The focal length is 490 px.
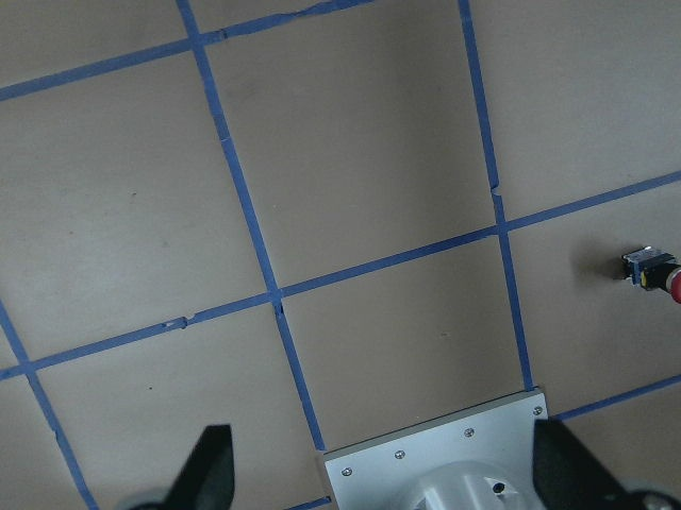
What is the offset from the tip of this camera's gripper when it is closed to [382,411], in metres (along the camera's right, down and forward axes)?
(0.033, 0.113, 0.382)

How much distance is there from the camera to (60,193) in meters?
0.443

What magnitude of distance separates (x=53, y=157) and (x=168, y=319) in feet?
0.586

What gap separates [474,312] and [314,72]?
0.958 feet

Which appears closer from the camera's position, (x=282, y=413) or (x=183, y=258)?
(x=183, y=258)

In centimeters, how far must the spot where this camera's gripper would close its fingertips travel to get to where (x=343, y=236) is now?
33.6

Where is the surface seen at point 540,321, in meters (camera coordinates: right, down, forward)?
(0.217, 0.071, 0.540)

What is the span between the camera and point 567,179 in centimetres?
50.3

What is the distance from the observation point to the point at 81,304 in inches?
18.52

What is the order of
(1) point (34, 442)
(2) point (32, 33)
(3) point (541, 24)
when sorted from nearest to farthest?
1. (2) point (32, 33)
2. (3) point (541, 24)
3. (1) point (34, 442)

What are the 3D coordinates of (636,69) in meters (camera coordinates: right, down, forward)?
(0.290, -0.184, 0.483)

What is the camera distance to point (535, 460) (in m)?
0.144

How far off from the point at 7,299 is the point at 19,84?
0.195 meters

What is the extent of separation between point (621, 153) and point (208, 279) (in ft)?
1.430

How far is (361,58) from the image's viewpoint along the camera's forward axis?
44.7 cm

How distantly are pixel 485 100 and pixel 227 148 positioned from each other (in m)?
0.248

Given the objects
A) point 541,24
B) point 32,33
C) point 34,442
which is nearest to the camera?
point 32,33

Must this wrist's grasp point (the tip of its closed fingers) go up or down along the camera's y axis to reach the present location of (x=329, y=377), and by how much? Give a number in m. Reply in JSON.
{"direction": "down", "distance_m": 0.071}

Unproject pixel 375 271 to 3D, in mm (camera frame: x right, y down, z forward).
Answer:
(34, 15, 501)

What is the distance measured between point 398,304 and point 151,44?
0.334 m

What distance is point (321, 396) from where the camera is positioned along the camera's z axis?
0.528 meters

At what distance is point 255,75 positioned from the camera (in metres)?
0.439

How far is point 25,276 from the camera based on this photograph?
0.457m

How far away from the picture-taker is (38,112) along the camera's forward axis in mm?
424

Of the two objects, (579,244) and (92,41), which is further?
(579,244)

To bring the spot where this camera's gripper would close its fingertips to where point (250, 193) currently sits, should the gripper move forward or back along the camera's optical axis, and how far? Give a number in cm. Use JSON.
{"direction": "forward", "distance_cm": 30.5}
